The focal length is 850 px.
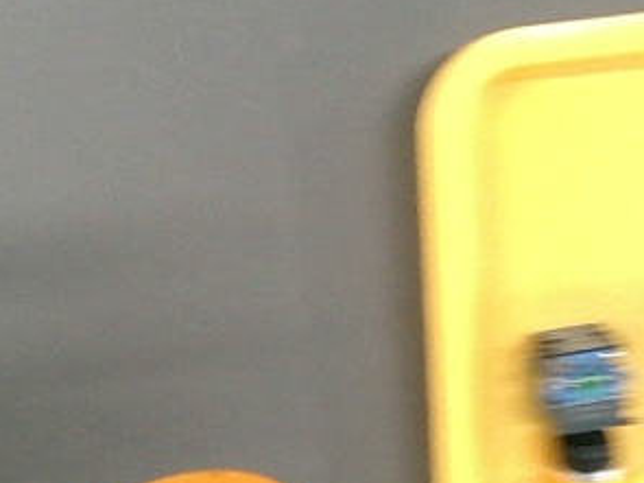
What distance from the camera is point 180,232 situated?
0.379 meters

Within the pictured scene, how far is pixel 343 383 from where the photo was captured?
40.3cm

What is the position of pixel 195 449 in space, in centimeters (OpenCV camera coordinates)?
(-6.3, 10.3, 41.0)

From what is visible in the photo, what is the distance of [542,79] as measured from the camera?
0.364 meters

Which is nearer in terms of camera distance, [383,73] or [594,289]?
[383,73]

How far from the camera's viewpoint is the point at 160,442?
408mm

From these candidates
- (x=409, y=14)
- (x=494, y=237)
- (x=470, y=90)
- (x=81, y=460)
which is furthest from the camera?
(x=81, y=460)

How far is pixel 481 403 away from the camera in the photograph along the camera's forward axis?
40.5 centimetres

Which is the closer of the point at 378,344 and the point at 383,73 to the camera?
the point at 383,73

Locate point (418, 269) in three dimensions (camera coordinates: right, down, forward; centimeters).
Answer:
(4.3, 1.3, 38.8)

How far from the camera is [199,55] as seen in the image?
359mm

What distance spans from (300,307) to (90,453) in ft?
0.428

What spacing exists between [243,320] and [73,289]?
0.264ft

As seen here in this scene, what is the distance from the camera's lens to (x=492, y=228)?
38.0 cm

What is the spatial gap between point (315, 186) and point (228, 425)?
4.92 inches

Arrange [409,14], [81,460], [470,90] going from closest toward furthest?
[470,90] → [409,14] → [81,460]

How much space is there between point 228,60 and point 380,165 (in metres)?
0.079

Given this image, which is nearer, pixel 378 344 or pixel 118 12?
pixel 118 12

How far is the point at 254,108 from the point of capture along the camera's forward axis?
36.5 centimetres

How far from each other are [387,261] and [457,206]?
0.170ft

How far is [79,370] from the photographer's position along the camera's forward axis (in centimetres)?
39.6

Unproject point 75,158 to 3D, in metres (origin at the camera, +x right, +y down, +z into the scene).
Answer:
(-0.109, -0.036, 0.368)

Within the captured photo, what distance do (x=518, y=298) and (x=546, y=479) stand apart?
0.098 meters
